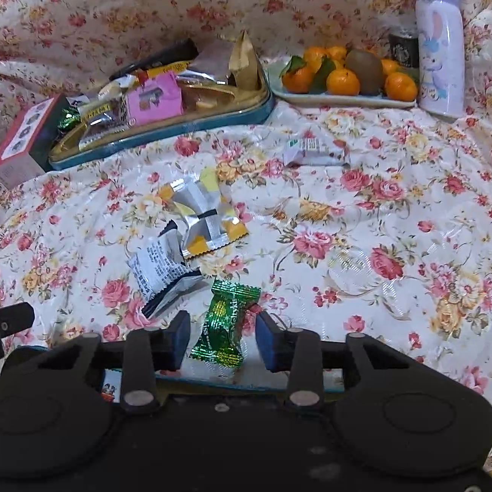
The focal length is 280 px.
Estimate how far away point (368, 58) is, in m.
0.25
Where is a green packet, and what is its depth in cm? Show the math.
Pixel: (217, 344)
Edges: (215, 362), (236, 283)
Size in the image = √((236 − 215)² + (362 − 283)²) = 82 px
Physical size ≈ 5.4 cm
Depth = focal length × physical size / size in the image = 280 × 5.4 / 82 = 18.4 cm
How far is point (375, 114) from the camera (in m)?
0.25
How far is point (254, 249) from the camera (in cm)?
21.0
